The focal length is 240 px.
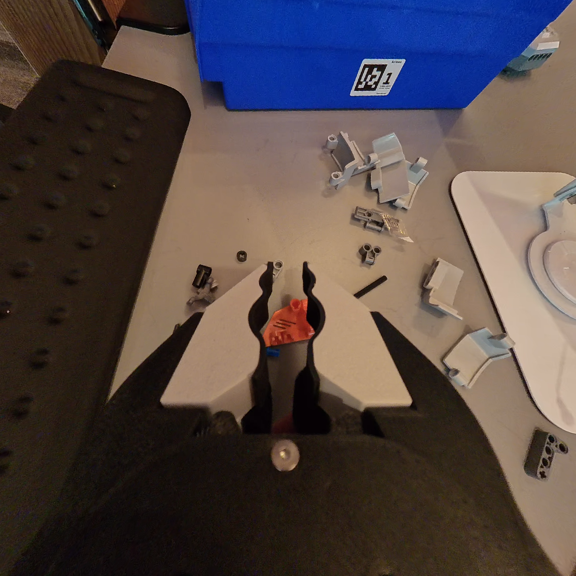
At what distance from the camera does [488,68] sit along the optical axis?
0.742ft

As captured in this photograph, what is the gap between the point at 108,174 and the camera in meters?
0.159

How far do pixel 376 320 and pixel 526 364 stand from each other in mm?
174

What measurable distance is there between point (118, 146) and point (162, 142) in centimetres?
2.9

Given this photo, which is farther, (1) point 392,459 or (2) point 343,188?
(2) point 343,188

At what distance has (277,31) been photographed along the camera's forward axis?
0.167 meters

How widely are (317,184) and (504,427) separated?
22.5 cm

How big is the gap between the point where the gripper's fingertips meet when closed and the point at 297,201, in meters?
0.074

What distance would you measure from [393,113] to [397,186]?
10.8cm

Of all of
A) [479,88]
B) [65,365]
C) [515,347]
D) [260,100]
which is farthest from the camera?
[479,88]

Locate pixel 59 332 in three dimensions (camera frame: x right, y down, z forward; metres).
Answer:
(-0.118, 0.023, 0.125)

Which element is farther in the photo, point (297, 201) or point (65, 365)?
point (297, 201)

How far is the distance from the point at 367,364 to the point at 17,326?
0.168 meters

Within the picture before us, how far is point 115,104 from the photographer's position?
0.179m

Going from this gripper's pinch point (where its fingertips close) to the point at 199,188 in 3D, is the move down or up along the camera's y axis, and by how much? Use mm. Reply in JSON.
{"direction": "up", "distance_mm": 63}

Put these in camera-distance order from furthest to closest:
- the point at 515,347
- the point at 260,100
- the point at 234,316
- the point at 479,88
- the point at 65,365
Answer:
the point at 479,88, the point at 260,100, the point at 515,347, the point at 65,365, the point at 234,316

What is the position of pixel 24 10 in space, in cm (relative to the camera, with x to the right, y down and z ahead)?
(-40.2, -42.4, 36.9)

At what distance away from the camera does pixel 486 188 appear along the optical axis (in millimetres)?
232

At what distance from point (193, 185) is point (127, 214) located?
0.056 metres

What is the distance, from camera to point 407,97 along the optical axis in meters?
0.243

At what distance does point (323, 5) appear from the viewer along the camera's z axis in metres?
0.159

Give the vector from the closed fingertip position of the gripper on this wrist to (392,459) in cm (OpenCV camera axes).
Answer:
(2.1, 4.9, -10.4)

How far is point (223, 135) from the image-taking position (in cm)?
21.0

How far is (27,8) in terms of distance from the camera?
36.7 cm

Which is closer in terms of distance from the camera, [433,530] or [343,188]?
[433,530]

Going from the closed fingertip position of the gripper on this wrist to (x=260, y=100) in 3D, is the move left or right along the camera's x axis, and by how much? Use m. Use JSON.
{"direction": "left", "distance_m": 0.025}

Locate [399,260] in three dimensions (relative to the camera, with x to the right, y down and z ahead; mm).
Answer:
(90, -22, 196)
